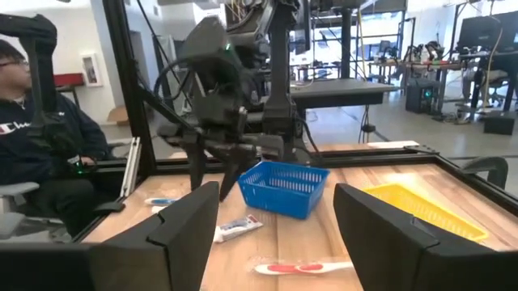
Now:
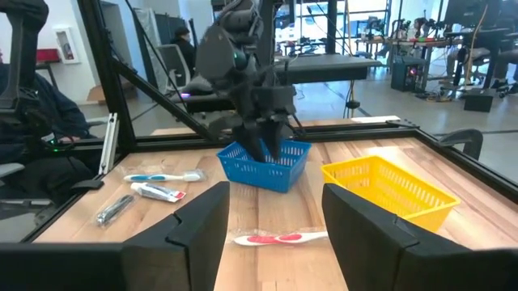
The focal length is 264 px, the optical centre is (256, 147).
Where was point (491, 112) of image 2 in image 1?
[513, 135]
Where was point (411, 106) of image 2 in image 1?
[428, 128]
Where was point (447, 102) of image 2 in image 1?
[466, 124]
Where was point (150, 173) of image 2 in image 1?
[170, 196]
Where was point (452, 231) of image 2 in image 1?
hidden
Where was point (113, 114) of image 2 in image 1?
[136, 138]
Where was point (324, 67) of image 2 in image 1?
[339, 92]
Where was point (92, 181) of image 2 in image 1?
[114, 203]
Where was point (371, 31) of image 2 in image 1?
[383, 54]
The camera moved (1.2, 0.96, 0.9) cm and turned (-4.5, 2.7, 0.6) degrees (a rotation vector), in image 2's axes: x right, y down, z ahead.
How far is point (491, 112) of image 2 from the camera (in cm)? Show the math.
Match in image 1: (513, 135)
Lens distortion: small
Without the rotation = (513, 135) rotated by (4.5, -2.7, -0.6) degrees = (491, 113)
Disparity in y = 113 - 112 = 1 px, too small to triangulate
Estimated depth ≈ 327.2 cm
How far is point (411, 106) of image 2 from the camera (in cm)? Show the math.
Match in image 1: (428, 128)
Lens distortion: small
Without the rotation = (428, 128) rotated by (4.5, -2.7, -0.6) degrees = (412, 106)
Disparity in x = 412 - 411 = 1 px, too small to triangulate
Estimated depth ≈ 364.2 cm
